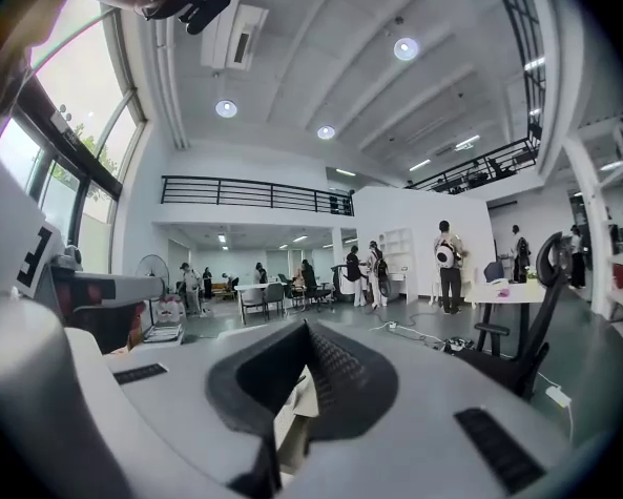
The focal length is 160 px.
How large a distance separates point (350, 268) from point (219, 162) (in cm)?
490.6

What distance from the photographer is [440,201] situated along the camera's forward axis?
9.870 ft

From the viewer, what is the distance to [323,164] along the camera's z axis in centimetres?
564.5

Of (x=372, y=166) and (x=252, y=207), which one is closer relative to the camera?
(x=252, y=207)

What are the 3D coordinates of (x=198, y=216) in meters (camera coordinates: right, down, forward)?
(-2.863, -0.802, 3.392)

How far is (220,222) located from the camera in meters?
3.658

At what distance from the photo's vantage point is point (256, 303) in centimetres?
316.9

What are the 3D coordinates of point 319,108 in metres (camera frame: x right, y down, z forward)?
(0.295, -4.620, 4.070)

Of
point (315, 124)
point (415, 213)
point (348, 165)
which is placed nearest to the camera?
point (415, 213)

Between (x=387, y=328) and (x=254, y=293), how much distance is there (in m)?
2.601

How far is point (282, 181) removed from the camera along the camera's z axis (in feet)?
15.706

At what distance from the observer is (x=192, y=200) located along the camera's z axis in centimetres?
354.0

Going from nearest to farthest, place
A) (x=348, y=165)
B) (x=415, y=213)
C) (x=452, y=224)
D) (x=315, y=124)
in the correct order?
(x=452, y=224) < (x=415, y=213) < (x=315, y=124) < (x=348, y=165)

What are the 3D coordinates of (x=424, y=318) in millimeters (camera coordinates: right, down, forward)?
(2056, 1276, 2385)

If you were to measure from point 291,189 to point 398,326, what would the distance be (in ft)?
15.478

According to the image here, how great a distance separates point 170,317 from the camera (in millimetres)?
2671

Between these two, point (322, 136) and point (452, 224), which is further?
point (322, 136)

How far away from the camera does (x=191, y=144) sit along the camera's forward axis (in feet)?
11.366

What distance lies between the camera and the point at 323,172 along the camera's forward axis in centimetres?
560.9

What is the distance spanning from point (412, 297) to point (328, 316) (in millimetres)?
2182

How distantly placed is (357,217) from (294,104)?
4.364 metres

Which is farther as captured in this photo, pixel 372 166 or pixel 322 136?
pixel 372 166

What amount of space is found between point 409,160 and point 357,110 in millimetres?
3802
